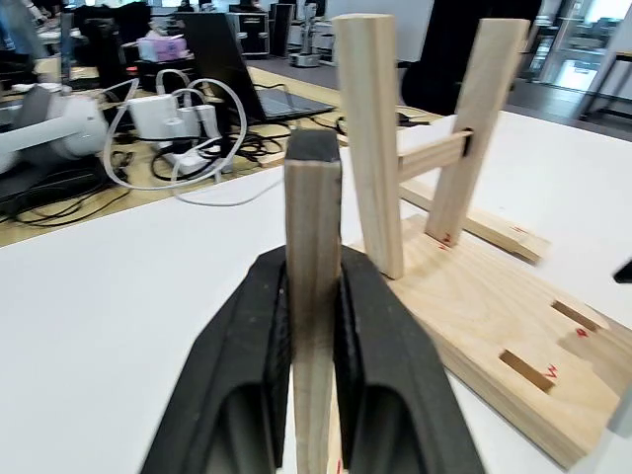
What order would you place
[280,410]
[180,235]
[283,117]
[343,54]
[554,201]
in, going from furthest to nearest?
1. [283,117]
2. [554,201]
3. [180,235]
4. [343,54]
5. [280,410]

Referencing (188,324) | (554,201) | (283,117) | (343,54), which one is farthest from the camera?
(283,117)

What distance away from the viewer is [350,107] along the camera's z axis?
0.632ft

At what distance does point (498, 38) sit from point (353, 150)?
14.3cm

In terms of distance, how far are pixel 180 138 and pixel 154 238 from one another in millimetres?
235

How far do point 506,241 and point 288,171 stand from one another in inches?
14.89

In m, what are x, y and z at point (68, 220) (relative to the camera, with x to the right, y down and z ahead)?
(-0.323, -0.031, 0.395)

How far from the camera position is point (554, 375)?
0.211 meters

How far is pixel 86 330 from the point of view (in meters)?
0.258

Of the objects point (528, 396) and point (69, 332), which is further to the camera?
point (69, 332)

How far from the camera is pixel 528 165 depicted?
1.870 ft

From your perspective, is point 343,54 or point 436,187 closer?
point 343,54

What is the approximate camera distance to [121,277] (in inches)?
12.15

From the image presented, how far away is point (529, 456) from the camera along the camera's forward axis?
0.189m

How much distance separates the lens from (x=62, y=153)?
448mm

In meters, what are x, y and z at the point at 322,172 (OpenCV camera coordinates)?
(0.002, -0.015, 0.063)

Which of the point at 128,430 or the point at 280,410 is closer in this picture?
the point at 280,410

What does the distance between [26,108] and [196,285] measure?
378 mm

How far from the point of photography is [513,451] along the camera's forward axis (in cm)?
19.1

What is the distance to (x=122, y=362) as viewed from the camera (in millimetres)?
236

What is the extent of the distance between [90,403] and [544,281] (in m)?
0.394

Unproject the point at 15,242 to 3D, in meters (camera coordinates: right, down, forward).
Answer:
(-0.359, -0.002, 0.356)
